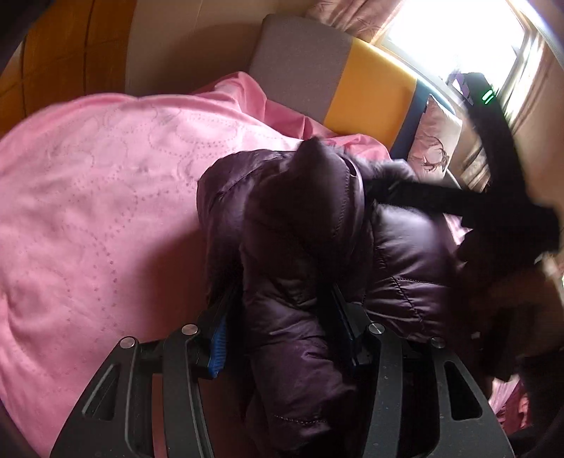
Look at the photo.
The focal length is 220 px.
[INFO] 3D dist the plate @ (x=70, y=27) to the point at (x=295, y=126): Not in frame.
[INFO] farther item, the pink bedspread @ (x=99, y=197) vs the point at (x=431, y=146): The point at (x=431, y=146).
[INFO] front-most of the dark purple puffer jacket @ (x=317, y=247), the point at (x=176, y=140): The dark purple puffer jacket @ (x=317, y=247).
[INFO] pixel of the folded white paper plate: Not found.
[INFO] closer: the point at (x=166, y=299) or the point at (x=154, y=206): The point at (x=166, y=299).
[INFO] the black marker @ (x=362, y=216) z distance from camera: Black marker not found.
